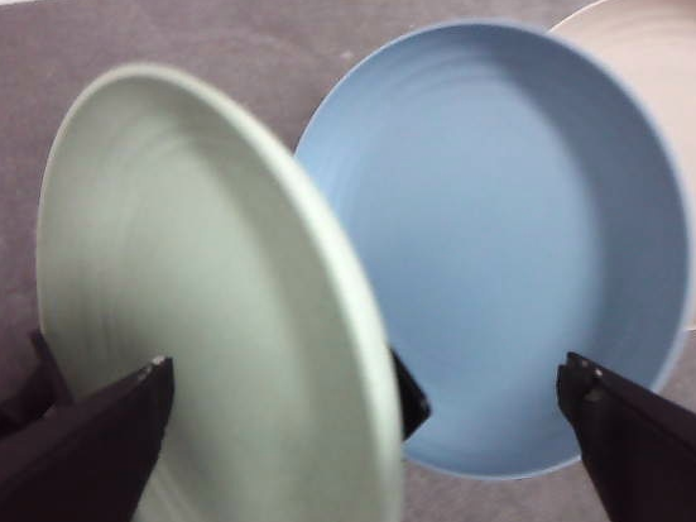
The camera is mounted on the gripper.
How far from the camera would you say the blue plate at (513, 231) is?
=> Roughly 260mm from the viewpoint.
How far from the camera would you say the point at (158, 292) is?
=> Roughly 224mm from the viewpoint.
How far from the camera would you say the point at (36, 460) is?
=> Roughly 88mm from the viewpoint.
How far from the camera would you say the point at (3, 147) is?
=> Roughly 373mm from the viewpoint.
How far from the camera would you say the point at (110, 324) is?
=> Roughly 243mm from the viewpoint.
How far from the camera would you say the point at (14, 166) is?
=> Roughly 366mm from the viewpoint.
